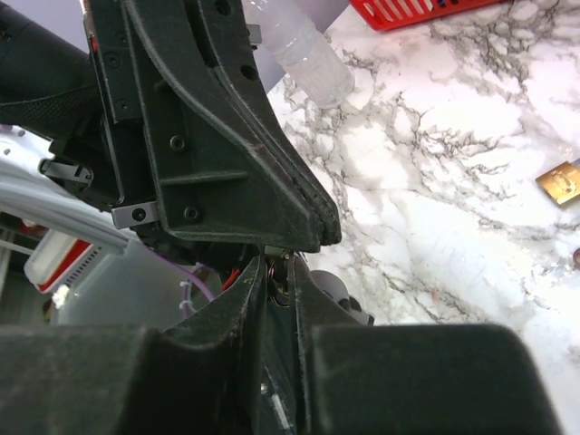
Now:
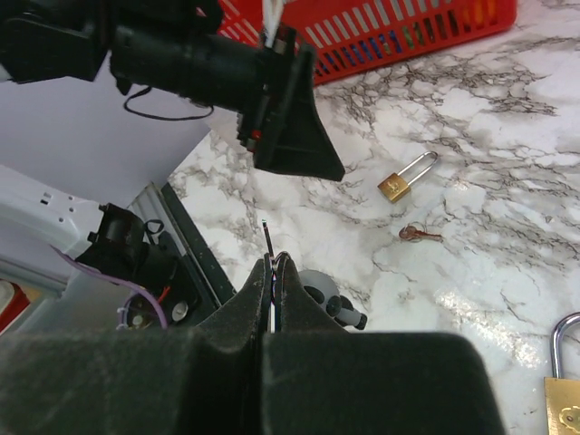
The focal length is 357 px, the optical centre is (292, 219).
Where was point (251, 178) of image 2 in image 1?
[338, 144]
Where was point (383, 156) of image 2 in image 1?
[543, 133]
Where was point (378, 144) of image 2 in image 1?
[534, 113]
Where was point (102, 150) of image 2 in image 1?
hidden
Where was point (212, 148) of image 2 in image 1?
[286, 98]
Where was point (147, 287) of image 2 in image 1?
[214, 268]
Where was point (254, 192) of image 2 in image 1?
[342, 163]
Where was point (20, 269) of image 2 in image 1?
[82, 225]
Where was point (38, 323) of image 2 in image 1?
[102, 277]
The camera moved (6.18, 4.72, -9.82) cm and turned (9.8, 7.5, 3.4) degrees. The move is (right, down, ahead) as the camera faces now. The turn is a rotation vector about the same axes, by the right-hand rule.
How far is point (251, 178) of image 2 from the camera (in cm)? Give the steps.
Match in image 1: (338, 144)
Lens distortion: small
Without the rotation = (338, 144) rotated by (-9.8, -7.5, -3.4) degrees = (288, 205)
Parallax in x = 288 - 251 = 37 px
Pixels from centre = 288 - 292 = -4 px
Depth = (focal length * move right - pixels from centre * move ahead) / parallax = (357 * 6.18 - (-4) * (-9.82)) / 37 = (2206.26 - 39.28) / 37 = 2166.98 / 37 = 58.6 cm
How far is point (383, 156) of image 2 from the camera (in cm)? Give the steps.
Match in image 1: (543, 133)
Lens distortion: small
Without the rotation = (543, 133) rotated by (-9.8, -7.5, -3.4) degrees = (470, 188)
Parallax in x = 470 - 383 = 87 px
Pixels from centre = 470 - 292 = 178 px
Depth = (focal length * move right - pixels from centre * move ahead) / parallax = (357 * 6.18 - 178 * (-9.82)) / 87 = (2206.26 - (-1747.96)) / 87 = 3954.22 / 87 = 45.5 cm
